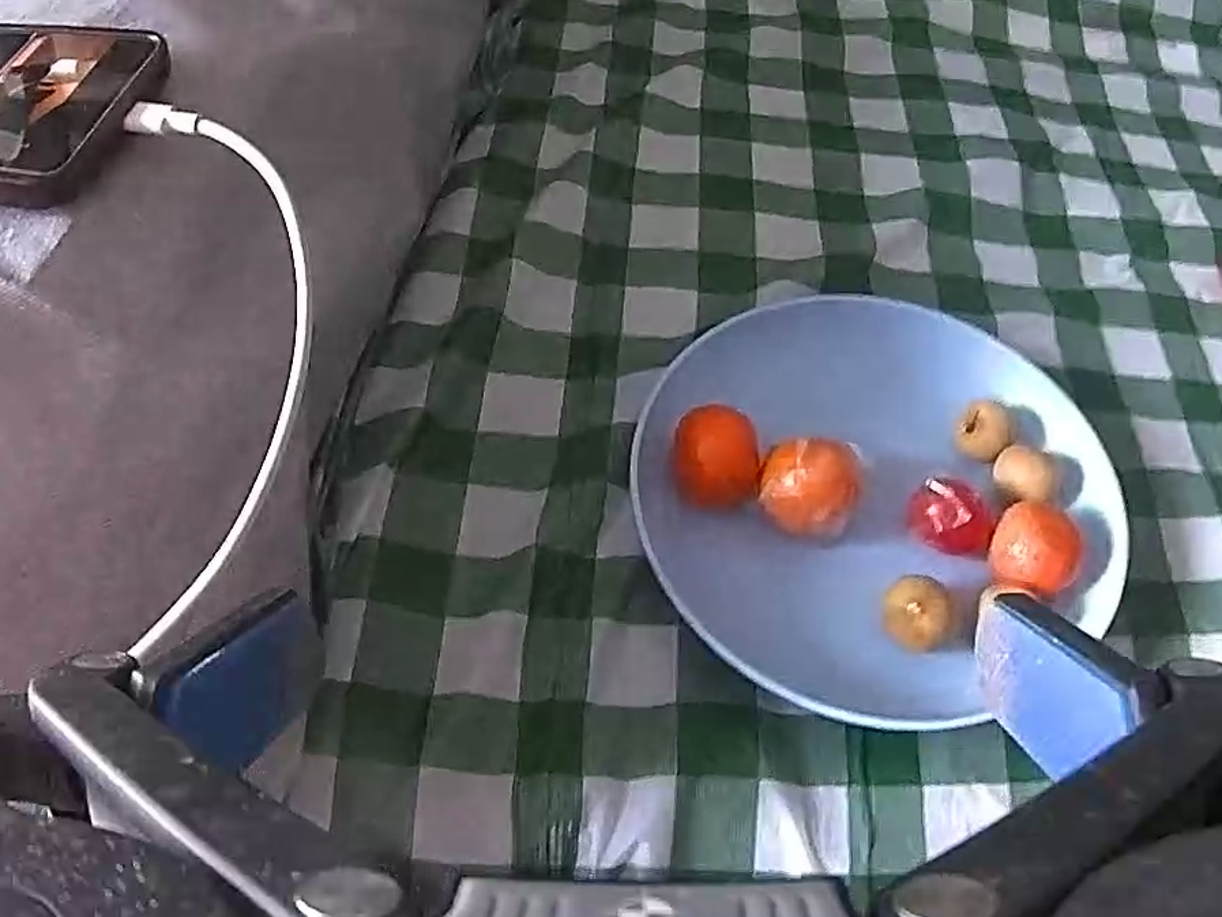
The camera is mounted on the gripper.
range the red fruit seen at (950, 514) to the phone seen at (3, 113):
34.8cm.
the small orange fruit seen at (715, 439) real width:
3.1cm.
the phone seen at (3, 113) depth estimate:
25.2cm.
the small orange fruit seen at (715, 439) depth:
36.5cm.
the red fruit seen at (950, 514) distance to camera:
36.1cm.
